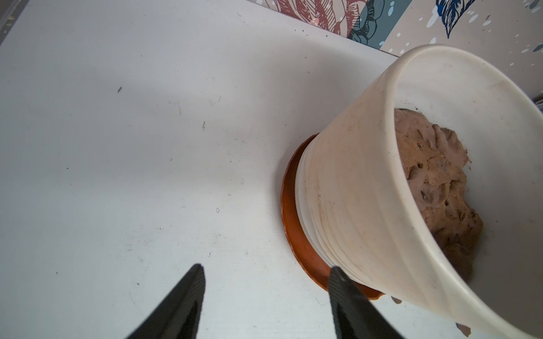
Q1. The saucer @ (296, 234): how far in front of the fingers, along the direction the hand points? Answer in a sentence.
A1. The forward distance from the fingertips along the tool axis to the saucer @ (296, 234) is 11.8 centimetres.

Q2. What direction, left or right, puts the gripper in line with the saucer @ (296, 234)? Answer in a sentence.
A2. From the hand's current position, the saucer @ (296, 234) is to the right.

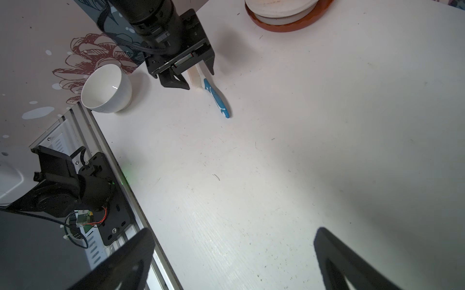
Q3. The blue handle @ (218, 99): how far in front of the fingers, along the direction the hand points? Answer in a sentence.
A3. The forward distance from the fingertips along the tool axis to the blue handle @ (218, 99) is 29.5 centimetres.

Q4. What direction, left or right, puts the gripper in line with the blue handle @ (218, 99)? Answer in a sentence.
A4. From the hand's current position, the blue handle @ (218, 99) is to the left.

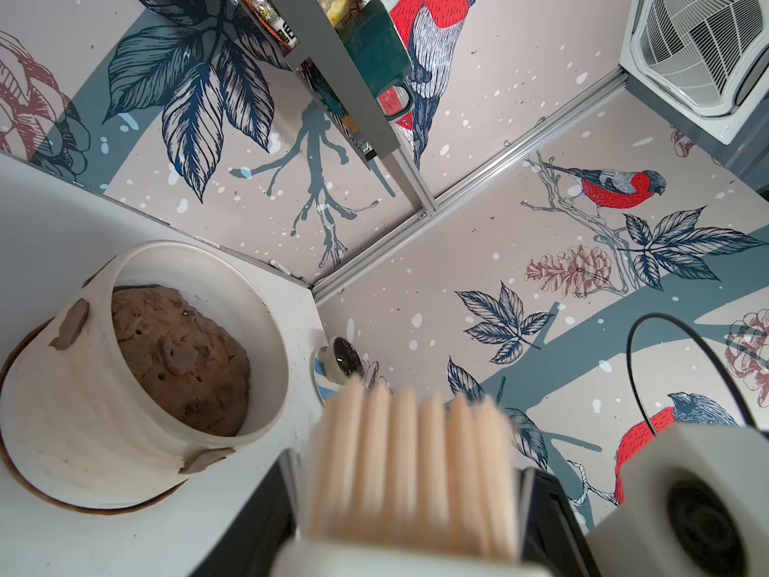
Q5. The ceramic pot @ (88, 409): how far in front of the fingers, along the direction the hand points? Answer in a sentence.
A5. The forward distance from the fingertips along the tool axis to the ceramic pot @ (88, 409) is 10.6 centimetres.

Q6. What direction, left or right, puts the gripper in line with the ceramic pot @ (88, 409)? Answer in a sentence.
A6. From the hand's current position, the ceramic pot @ (88, 409) is to the left.

